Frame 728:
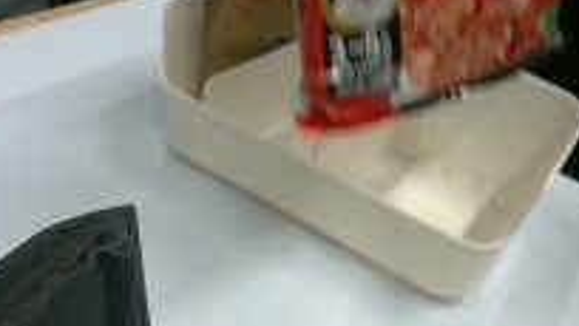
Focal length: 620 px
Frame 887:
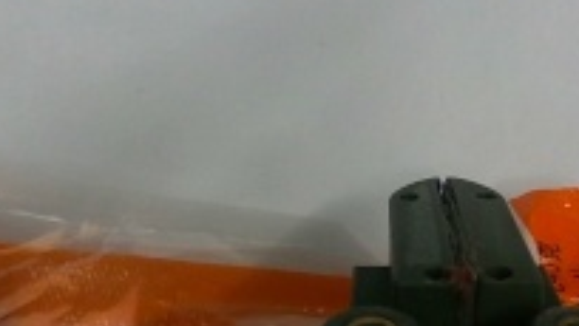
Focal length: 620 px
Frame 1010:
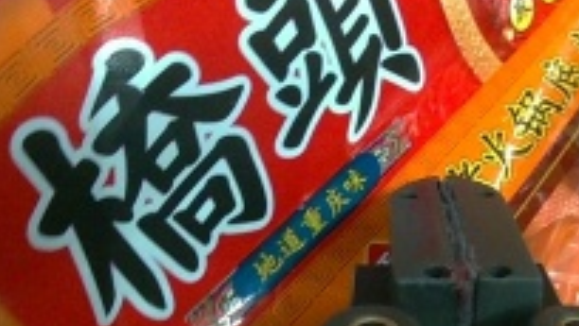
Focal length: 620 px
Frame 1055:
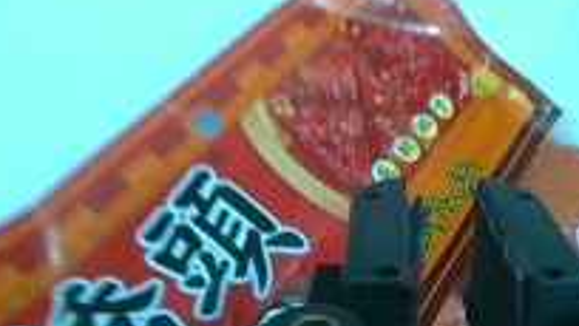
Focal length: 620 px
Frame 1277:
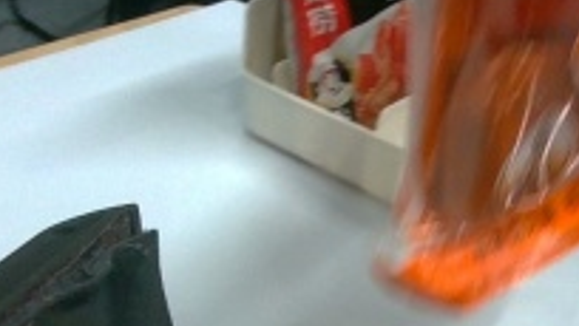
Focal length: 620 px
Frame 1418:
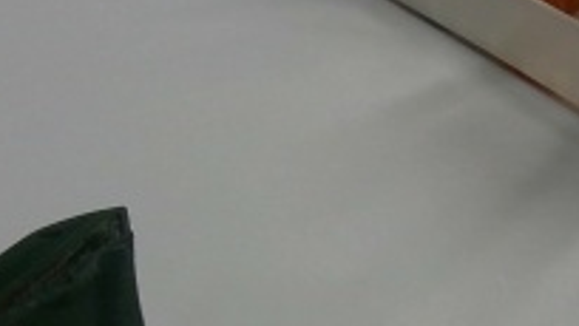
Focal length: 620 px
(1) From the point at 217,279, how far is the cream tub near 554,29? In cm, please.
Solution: 25.8
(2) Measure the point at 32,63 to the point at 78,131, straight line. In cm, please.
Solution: 5.1
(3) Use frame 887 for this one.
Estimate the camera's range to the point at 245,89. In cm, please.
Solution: 13.2
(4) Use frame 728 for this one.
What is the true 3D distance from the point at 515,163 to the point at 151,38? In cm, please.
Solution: 30.4
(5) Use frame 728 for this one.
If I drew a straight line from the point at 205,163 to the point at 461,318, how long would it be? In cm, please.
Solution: 17.7
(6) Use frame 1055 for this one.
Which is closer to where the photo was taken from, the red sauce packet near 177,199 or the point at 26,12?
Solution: red sauce packet near 177,199
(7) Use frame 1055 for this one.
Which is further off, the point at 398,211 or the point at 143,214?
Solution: point at 143,214
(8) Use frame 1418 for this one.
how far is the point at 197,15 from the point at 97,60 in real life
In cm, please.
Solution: 7.7
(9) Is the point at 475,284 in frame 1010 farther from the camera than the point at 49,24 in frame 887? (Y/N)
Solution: N
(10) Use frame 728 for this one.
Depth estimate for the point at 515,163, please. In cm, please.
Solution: 40.1
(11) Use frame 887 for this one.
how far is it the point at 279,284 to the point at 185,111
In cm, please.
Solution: 4.9
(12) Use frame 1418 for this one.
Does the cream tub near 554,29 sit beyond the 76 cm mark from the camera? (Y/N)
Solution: N
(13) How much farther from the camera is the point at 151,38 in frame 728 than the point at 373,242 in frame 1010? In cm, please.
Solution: 41.6
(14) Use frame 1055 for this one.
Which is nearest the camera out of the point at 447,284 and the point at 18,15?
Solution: point at 447,284
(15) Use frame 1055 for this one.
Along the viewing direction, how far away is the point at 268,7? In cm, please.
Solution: 21.9
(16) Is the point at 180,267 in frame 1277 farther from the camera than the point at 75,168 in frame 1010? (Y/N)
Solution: Y
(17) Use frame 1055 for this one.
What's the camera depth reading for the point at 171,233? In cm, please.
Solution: 14.6
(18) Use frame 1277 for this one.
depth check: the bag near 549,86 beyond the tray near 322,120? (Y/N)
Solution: N
